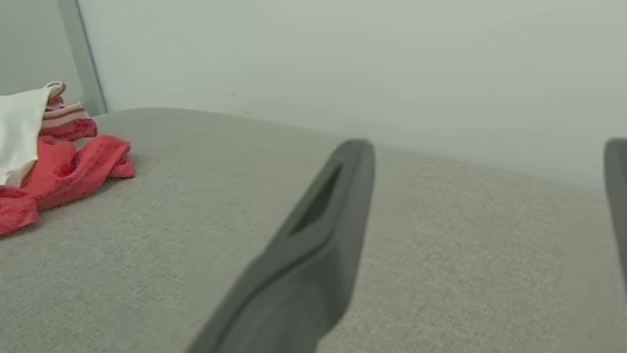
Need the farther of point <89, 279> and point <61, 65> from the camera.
Point <61, 65>
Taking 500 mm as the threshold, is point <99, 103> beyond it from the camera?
Yes
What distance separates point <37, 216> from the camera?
477 mm
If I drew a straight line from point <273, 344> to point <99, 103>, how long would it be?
1181 mm
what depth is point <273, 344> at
76 mm
